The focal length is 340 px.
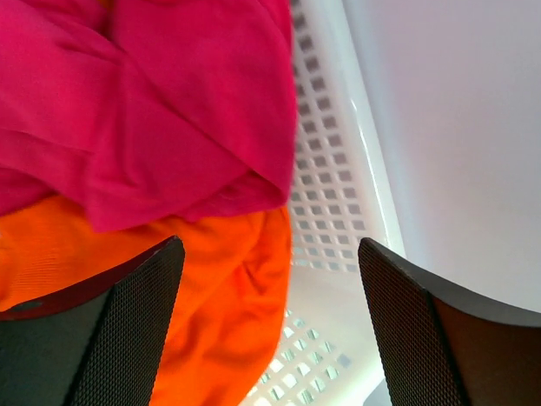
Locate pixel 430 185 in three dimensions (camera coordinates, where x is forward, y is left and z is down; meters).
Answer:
(0.174, -0.083, -0.009)

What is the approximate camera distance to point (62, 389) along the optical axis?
0.07m

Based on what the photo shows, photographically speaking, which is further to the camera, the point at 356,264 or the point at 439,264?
the point at 356,264

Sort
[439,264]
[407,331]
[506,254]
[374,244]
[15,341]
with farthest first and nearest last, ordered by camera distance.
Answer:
[439,264] > [506,254] > [374,244] > [407,331] > [15,341]

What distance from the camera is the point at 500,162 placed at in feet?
0.46

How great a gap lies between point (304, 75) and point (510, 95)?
93 millimetres

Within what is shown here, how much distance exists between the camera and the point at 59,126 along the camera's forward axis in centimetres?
13.9

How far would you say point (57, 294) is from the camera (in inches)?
3.38

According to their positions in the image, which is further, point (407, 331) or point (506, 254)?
point (506, 254)

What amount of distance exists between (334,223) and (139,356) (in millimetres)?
139

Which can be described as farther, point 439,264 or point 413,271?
point 439,264

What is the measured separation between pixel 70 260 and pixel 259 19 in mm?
140

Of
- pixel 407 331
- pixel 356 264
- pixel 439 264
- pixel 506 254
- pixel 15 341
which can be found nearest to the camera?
pixel 15 341

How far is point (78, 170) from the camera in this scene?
154 mm

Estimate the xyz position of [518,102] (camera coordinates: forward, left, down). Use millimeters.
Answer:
(125, -94, -38)

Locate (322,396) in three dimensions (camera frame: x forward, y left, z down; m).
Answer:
(0.190, -0.029, 0.109)

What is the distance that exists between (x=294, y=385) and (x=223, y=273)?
0.08 metres

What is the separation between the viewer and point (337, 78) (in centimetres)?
16.7

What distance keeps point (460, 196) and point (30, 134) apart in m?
0.19

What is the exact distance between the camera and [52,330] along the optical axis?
0.07 meters

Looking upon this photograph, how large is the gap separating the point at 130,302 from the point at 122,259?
7.7cm

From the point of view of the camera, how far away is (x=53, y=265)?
15.6cm

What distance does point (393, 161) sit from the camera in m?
0.18
